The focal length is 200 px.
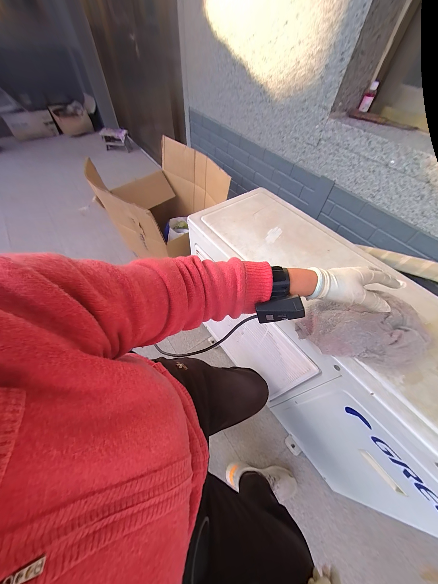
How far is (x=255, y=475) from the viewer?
0.725 m

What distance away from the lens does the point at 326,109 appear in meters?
0.646

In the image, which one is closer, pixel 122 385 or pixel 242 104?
pixel 122 385

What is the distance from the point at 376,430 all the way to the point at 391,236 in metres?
0.589

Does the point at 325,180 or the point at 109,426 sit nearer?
the point at 109,426

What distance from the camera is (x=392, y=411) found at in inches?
14.38

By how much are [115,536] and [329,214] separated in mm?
962

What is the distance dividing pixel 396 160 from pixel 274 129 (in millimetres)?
468

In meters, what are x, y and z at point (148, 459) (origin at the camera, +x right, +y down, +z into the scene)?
(-0.068, 0.160, 0.195)

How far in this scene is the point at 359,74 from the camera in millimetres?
615

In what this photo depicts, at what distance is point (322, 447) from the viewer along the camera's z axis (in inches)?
27.10

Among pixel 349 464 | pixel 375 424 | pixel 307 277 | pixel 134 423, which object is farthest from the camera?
pixel 349 464

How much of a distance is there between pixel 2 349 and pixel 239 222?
1.982 feet

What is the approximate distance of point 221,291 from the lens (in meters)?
0.309

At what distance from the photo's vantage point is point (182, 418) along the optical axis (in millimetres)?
266

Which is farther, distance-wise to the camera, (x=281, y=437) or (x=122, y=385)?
(x=281, y=437)

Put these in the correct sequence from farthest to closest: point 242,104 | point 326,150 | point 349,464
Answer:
point 242,104 → point 326,150 → point 349,464

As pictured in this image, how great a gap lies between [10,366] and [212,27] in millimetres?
1165

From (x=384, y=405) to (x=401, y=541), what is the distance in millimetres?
905

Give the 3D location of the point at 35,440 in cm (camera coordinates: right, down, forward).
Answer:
(-11.1, 8.9, 12.3)

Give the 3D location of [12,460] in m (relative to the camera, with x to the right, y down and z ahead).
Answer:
(-0.117, 0.095, 0.116)

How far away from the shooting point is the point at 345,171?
2.247 ft

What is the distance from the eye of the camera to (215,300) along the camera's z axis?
31.2 cm
